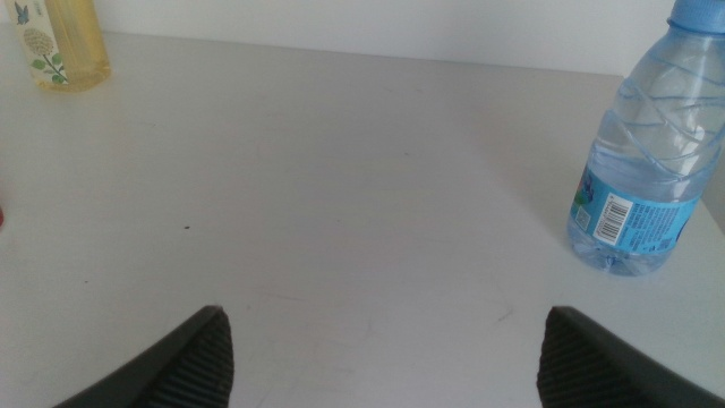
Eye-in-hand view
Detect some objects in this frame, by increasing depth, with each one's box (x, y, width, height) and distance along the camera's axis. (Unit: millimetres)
1. clear plastic water bottle: [568, 0, 157, 275], 281 mm
2. yellow liquid bottle: [6, 0, 105, 92], 478 mm

